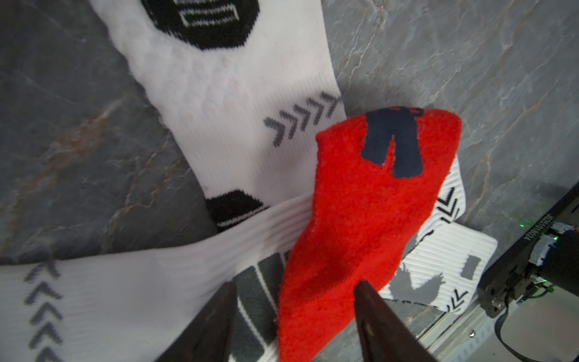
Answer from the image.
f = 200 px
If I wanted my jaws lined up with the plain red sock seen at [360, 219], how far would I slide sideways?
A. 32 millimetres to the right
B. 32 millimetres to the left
A
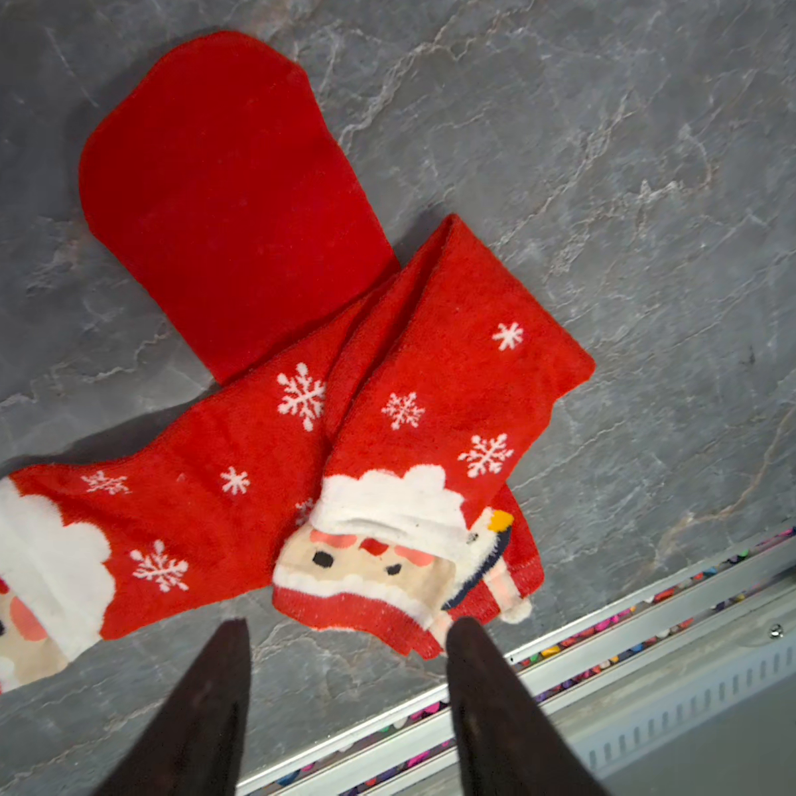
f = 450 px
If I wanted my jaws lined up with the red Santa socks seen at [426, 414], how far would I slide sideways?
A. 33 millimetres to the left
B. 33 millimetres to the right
B
